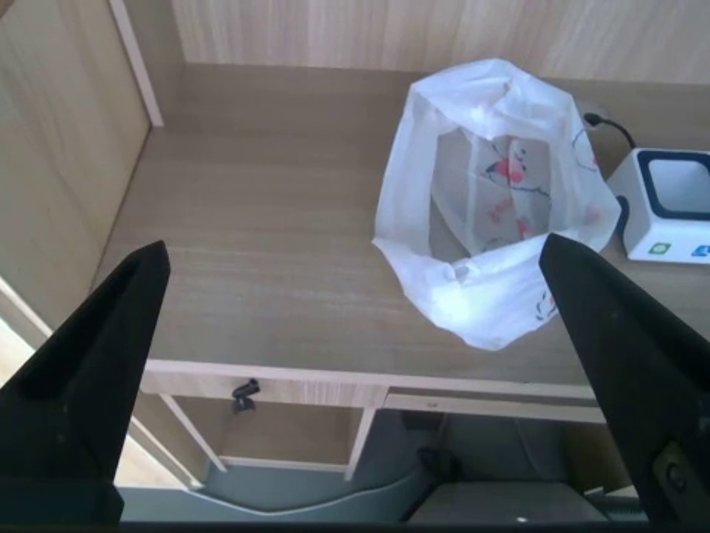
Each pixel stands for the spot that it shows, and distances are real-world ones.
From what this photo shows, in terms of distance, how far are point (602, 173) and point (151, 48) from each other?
58.2 centimetres

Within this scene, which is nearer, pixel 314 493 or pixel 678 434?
pixel 678 434

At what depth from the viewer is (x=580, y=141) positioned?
54.9cm

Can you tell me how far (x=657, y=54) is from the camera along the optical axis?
2.376 ft

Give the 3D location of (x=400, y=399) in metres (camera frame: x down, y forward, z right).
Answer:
(0.153, 0.572, 0.050)

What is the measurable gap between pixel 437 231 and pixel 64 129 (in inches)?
15.34

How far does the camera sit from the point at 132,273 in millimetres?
104

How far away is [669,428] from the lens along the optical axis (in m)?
0.089

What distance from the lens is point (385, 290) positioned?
523 millimetres

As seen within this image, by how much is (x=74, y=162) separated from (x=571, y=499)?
114.4 cm

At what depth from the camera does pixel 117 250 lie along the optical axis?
521mm

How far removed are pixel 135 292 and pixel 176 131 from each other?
0.599 metres

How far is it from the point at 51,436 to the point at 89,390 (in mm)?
11

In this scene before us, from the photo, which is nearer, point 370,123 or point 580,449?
point 370,123

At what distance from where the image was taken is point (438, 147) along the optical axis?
0.621m

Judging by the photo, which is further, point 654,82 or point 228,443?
point 228,443

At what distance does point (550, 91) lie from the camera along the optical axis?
0.575 m

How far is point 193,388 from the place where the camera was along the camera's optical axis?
547mm

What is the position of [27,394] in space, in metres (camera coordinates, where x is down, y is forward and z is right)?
(0.021, 0.076, -0.054)

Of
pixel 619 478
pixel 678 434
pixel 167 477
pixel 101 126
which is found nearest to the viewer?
pixel 678 434

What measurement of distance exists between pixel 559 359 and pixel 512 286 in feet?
0.405

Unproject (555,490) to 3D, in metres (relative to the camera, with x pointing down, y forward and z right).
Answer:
(0.486, 1.104, 0.430)

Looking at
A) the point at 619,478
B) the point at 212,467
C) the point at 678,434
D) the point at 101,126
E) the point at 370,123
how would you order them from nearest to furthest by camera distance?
the point at 678,434 → the point at 101,126 → the point at 370,123 → the point at 619,478 → the point at 212,467
